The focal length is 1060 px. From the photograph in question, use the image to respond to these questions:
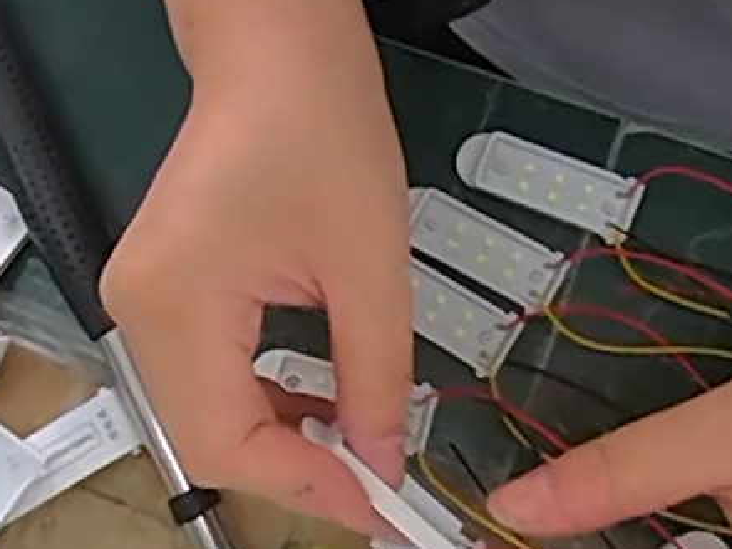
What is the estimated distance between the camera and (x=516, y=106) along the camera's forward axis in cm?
35.3

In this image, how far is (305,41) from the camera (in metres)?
0.259

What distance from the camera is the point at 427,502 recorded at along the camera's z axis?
10.97 inches

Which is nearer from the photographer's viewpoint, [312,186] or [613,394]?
[312,186]

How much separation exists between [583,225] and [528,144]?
3.2cm

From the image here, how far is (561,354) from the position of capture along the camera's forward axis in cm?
34.2

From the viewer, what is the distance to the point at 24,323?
13.33 inches

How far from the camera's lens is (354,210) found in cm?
25.6

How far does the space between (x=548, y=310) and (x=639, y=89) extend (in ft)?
0.428

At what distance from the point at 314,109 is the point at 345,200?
0.92 inches

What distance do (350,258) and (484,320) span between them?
0.094 metres

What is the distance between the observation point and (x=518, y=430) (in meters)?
0.323

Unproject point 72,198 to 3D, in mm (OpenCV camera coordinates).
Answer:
(-93, -24, 332)

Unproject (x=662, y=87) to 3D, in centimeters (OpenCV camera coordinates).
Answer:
(11.6, -7.3, 41.6)

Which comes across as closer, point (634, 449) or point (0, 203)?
point (634, 449)

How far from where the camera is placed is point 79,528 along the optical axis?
33.0 cm

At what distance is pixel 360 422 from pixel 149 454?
103 mm

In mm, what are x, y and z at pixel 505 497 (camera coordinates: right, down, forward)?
(32, 52, 248)

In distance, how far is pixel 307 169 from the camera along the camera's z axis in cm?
25.2

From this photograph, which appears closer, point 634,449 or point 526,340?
point 634,449

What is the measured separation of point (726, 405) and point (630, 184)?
112 millimetres
